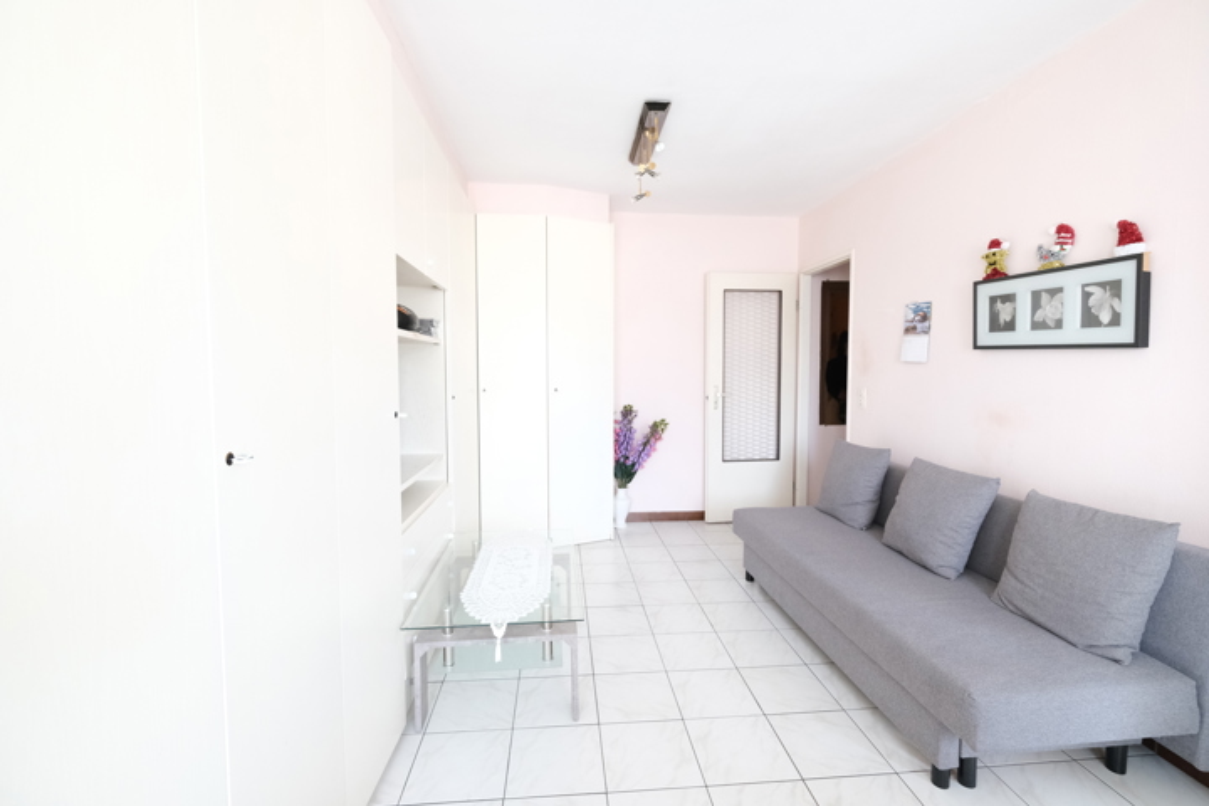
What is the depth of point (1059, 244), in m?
1.965
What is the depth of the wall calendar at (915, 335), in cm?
278.7
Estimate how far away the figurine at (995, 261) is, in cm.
220.8
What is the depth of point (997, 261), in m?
2.178
